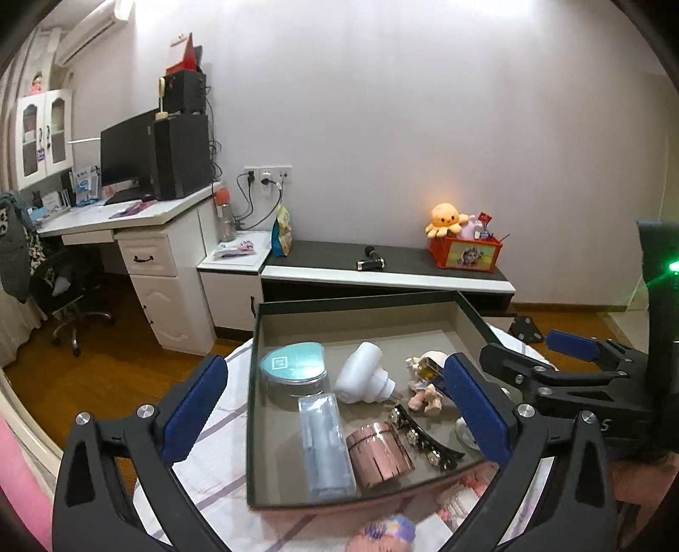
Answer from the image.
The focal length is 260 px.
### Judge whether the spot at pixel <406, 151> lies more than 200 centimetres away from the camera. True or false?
false

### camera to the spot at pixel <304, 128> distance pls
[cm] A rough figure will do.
108 centimetres

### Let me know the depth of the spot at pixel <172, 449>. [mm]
56 millimetres

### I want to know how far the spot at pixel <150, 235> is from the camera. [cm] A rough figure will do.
80 centimetres

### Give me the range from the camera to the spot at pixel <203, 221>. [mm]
1072 millimetres

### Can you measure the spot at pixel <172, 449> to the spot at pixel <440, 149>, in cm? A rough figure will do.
136 centimetres

